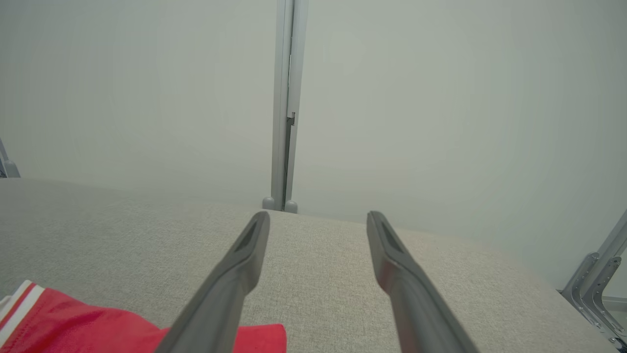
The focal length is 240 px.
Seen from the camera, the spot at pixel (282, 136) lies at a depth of 68.2 centimetres.
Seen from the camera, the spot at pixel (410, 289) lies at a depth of 6.9 centimetres.
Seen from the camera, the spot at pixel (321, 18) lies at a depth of 55.8 centimetres.
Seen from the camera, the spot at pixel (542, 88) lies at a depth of 54.9 centimetres.
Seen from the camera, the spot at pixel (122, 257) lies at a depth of 26.7 centimetres.
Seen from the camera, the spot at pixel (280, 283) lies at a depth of 25.9 centimetres.
